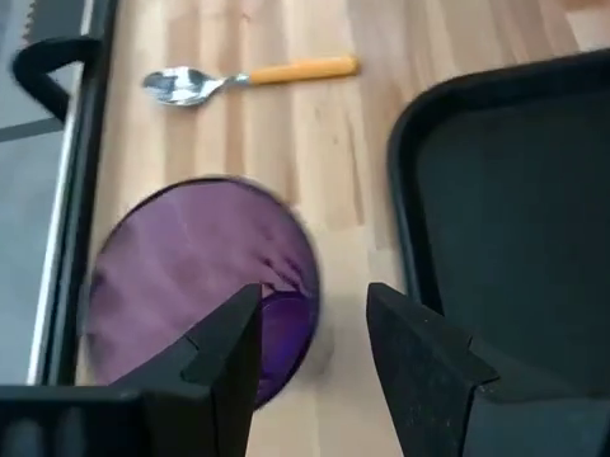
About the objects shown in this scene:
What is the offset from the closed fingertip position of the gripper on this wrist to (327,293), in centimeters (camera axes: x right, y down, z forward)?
(1.1, 2.6, 18.4)

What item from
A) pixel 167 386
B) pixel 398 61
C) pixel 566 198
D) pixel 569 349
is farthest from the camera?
pixel 398 61

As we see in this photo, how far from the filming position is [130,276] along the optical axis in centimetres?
15.4

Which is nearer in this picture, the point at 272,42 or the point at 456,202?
the point at 456,202

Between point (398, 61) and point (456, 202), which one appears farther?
point (398, 61)

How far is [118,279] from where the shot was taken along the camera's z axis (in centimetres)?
15.4

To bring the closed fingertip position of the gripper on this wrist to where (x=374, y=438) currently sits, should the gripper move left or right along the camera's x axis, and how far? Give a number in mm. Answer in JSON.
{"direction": "right", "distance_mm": 39}

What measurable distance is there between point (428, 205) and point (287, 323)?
19.7 centimetres

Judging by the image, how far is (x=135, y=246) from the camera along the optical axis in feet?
0.508

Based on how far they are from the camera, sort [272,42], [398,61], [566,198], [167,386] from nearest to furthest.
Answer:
[167,386] < [566,198] < [398,61] < [272,42]

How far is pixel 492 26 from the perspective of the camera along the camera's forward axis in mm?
344

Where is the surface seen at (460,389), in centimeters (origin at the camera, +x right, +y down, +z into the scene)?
(2.4, 2.4, 6.3)

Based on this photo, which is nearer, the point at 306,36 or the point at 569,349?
the point at 569,349

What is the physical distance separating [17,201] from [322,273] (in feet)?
5.220

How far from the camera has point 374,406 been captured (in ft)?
0.861

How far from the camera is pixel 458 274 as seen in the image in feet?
0.922

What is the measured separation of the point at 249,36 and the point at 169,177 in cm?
15.9

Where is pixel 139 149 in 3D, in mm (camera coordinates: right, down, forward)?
(-152, -73, 368)

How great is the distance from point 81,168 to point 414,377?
1.191 feet

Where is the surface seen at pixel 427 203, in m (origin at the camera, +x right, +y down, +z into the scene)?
(0.088, -0.018, 0.302)

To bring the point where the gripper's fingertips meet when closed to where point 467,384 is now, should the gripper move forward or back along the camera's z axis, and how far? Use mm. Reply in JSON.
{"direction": "back", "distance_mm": 48}

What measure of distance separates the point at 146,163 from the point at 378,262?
0.722 feet

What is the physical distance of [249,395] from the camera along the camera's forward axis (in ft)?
0.274

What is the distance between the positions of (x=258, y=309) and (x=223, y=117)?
303mm

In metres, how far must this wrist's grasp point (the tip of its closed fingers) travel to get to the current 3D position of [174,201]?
0.077

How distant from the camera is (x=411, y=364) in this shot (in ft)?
0.263

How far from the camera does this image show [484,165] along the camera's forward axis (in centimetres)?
30.5
